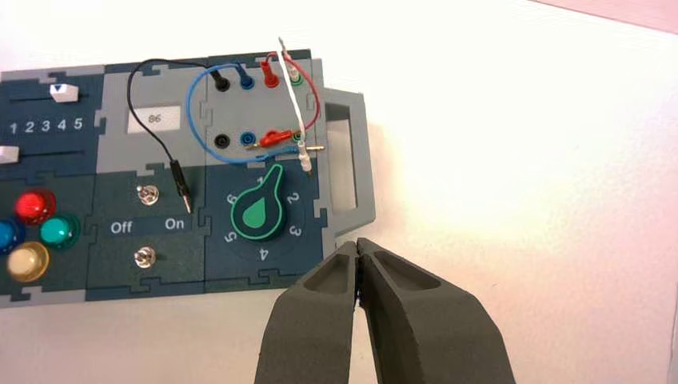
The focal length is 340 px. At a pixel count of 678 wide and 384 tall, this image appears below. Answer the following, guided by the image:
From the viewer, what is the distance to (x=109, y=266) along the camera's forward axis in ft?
0.930

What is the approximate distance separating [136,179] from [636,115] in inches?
21.28

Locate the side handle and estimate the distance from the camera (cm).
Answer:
(356, 156), 31.0 cm

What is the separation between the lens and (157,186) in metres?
0.296

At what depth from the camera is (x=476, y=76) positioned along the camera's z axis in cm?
40.8

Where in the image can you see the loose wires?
(276, 138)

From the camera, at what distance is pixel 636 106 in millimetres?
397

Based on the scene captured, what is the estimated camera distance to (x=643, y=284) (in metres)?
0.354

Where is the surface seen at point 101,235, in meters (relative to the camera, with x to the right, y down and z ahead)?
(-0.201, 0.039, 0.287)

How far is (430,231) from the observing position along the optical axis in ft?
1.210

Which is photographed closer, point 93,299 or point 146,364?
point 93,299

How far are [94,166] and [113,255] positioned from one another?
8.2cm

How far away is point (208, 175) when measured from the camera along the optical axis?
0.297 meters

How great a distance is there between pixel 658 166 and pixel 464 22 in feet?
0.909

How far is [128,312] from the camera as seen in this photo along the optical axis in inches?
13.91

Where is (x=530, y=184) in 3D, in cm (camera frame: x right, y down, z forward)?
(21.6, -0.6, 37.8)

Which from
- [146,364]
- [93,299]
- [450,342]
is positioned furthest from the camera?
[146,364]

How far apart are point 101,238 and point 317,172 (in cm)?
19.3

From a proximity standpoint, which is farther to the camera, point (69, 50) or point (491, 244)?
point (69, 50)

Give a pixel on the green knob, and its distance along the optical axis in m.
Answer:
(261,210), 0.276 m
